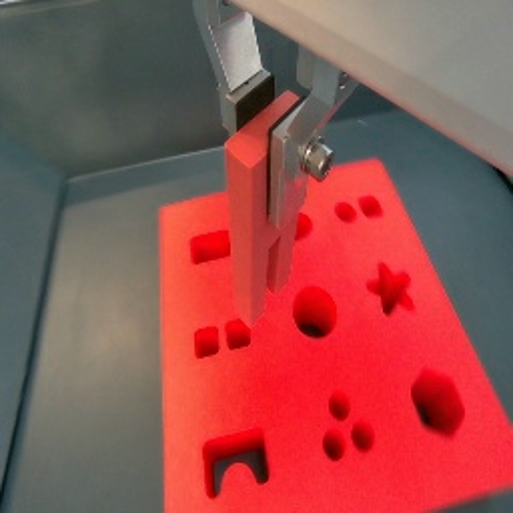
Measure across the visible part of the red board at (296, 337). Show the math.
True size ≈ 22.9 cm
Edges: (164, 340), (466, 334)
Apparent size = √((466 - 164)² + (340 - 334)²) = 302 px
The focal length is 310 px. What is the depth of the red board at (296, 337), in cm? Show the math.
Distance = focal length · true size / apparent size = 310 · 22.9 / 302 = 23.5 cm
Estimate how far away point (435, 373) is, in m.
0.223
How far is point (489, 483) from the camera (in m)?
0.190
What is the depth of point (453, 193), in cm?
36.4
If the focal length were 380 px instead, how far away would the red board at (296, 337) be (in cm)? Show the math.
Distance = focal length · true size / apparent size = 380 · 22.9 / 302 = 28.8 cm
